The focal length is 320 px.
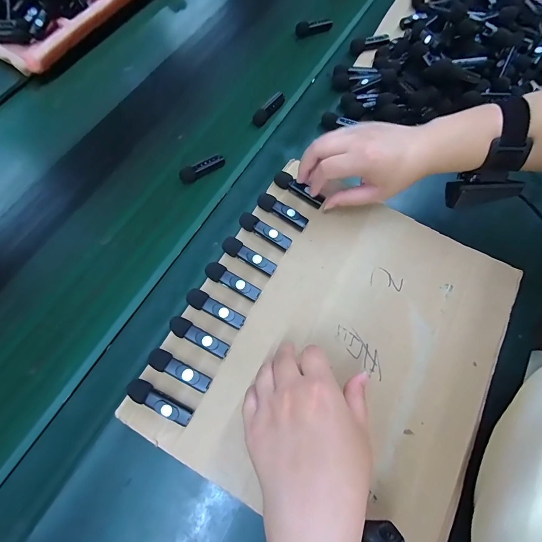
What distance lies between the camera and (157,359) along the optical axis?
303 millimetres

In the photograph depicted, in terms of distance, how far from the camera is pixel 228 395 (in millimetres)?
305

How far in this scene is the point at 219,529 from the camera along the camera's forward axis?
0.935ft

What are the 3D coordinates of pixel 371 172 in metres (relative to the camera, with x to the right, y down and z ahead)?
(0.101, -0.099, 0.317)

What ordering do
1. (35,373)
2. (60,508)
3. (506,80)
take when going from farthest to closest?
(506,80) > (35,373) > (60,508)

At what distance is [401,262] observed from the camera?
365mm

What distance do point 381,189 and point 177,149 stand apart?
28.7 cm

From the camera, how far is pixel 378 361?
323mm

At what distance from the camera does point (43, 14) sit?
0.502m

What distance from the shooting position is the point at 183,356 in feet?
1.021

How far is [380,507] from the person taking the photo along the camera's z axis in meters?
0.277

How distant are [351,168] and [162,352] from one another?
26.0cm

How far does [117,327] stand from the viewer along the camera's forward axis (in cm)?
37.0

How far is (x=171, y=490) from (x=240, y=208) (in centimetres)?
30.9

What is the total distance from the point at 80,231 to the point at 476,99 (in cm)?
55.4

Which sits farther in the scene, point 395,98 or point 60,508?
point 395,98

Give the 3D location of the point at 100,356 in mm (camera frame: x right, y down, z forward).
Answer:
(-193, 97, 354)

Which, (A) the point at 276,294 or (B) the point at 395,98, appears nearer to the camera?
(A) the point at 276,294

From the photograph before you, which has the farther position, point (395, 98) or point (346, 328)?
point (395, 98)

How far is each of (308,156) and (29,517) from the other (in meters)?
0.437

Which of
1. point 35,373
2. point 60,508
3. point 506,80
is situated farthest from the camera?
point 506,80

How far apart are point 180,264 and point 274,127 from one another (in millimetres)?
251

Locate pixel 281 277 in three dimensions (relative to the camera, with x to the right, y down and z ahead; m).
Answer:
(0.012, 0.007, 0.350)
